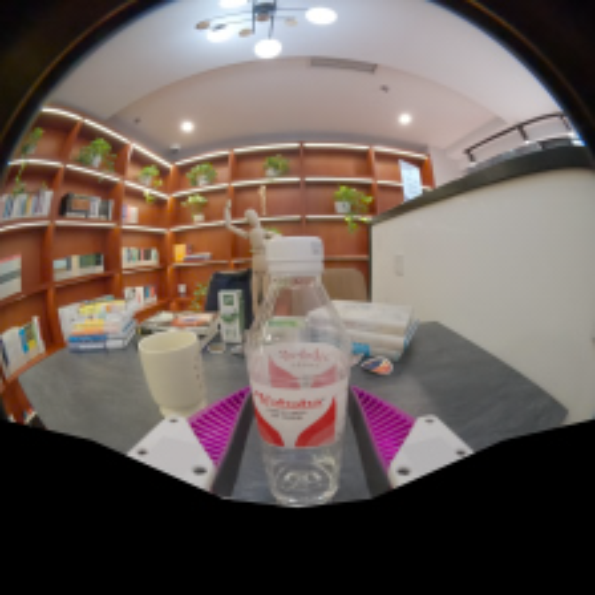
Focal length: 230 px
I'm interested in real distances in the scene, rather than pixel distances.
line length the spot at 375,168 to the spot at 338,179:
0.55 m
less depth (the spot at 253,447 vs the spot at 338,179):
the spot at 253,447
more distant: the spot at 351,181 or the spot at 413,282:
the spot at 351,181
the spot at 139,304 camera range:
2.01 m
